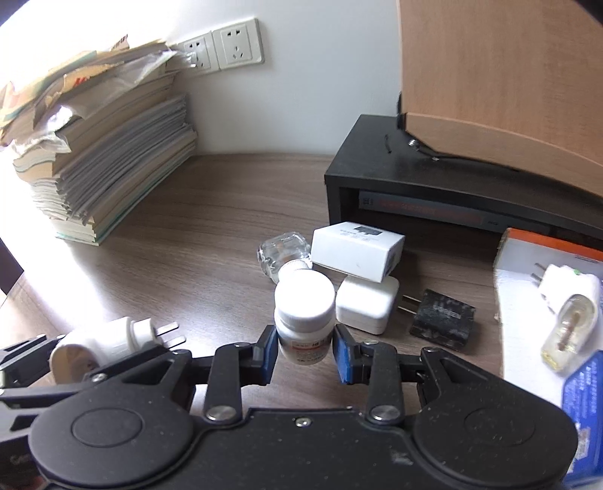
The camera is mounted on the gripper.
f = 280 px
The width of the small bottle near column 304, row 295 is 2.6 cm.
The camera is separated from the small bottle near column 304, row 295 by 11.9 cm.
